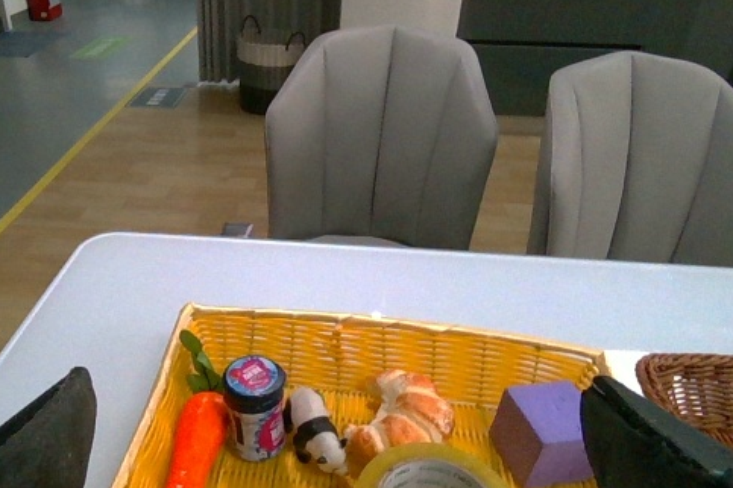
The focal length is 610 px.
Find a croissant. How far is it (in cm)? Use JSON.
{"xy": [415, 412], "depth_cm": 48.4}
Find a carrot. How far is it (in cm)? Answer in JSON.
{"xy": [202, 425], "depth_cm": 48.0}
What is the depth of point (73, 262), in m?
0.791
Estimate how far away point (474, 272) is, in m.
0.786
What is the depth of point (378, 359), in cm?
56.3
